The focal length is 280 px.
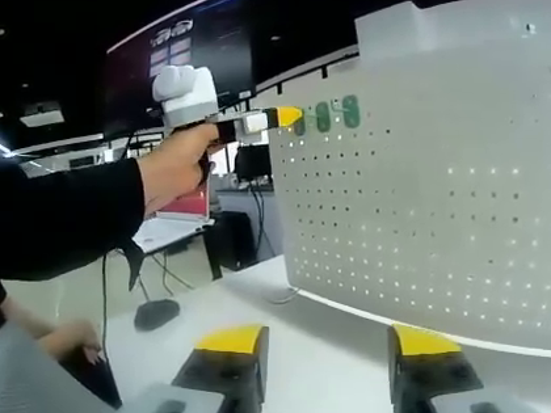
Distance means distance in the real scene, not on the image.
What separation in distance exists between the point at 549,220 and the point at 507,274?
0.079 meters

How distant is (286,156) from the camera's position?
469 millimetres

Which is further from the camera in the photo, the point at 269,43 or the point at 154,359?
the point at 269,43

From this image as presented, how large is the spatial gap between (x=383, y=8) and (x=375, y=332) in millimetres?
3181

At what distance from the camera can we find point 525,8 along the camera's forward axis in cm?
120.5

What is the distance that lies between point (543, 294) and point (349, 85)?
1.187ft

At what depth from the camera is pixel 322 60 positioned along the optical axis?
11.727 feet

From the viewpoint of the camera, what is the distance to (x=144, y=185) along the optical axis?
0.283 meters

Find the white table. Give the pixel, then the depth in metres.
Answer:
(320, 334), 0.385 metres

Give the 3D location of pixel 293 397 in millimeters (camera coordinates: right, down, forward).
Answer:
(10, 222, 267)

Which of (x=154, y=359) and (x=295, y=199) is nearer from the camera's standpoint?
(x=154, y=359)

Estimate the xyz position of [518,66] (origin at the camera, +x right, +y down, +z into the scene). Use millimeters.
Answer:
(233, -141, 167)

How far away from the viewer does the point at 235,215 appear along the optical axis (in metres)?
2.849

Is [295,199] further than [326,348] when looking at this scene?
Yes

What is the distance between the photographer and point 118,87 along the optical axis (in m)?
0.766

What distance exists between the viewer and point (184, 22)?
0.649m

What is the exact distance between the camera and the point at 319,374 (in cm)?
30.0

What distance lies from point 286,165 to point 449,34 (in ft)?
8.924
